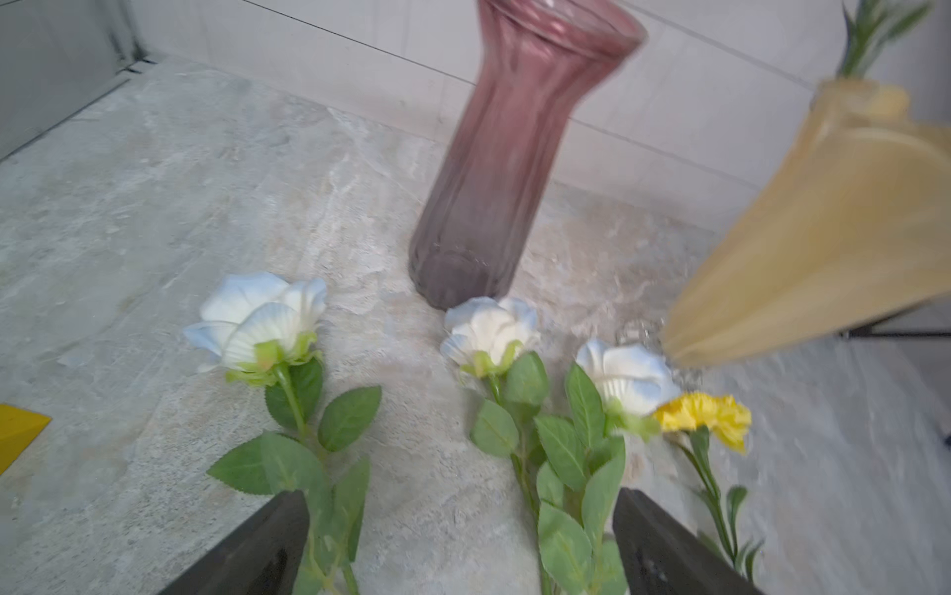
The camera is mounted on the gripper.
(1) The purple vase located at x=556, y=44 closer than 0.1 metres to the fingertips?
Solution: No
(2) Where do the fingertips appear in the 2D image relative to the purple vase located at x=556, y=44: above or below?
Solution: In the 2D image, the fingertips are below the purple vase located at x=556, y=44.
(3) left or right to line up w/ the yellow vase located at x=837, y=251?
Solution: Right, judging by the image.
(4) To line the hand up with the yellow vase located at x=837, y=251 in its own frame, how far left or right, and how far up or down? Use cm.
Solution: It's 21.1 centimetres to the right and 3.0 centimetres up in the gripper's frame.
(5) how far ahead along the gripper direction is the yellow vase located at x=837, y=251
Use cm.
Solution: 11.9 centimetres.
